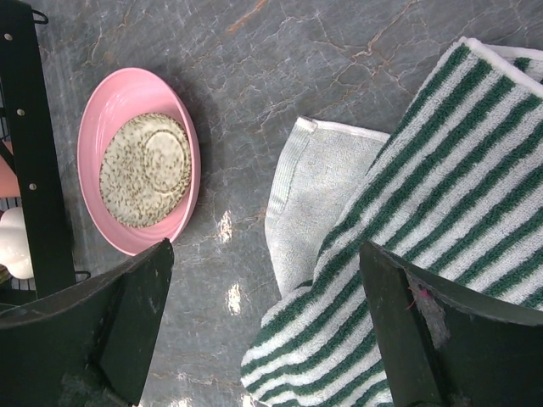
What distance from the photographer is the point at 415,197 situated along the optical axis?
215 mm

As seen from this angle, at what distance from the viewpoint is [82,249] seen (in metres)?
0.476

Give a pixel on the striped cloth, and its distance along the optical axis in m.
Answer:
(424,254), 0.217 m

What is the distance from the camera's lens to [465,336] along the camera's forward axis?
70 mm

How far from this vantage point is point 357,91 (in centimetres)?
24.6

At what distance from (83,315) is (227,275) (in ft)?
0.847

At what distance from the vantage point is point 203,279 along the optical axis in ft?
1.153

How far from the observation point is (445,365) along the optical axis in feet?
0.258

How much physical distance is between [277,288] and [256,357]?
61 millimetres

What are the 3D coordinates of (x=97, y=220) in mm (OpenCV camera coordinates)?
(-208, 19, 399)

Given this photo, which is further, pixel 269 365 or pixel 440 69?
pixel 269 365

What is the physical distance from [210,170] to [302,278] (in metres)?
0.148

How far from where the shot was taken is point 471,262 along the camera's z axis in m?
0.204

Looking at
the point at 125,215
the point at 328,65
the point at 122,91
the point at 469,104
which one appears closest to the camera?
the point at 469,104

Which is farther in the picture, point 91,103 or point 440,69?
point 91,103

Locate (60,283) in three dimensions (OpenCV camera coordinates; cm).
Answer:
(-28.2, 10.7, 44.2)

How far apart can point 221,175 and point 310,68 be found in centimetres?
12.8

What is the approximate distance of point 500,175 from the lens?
7.60 inches
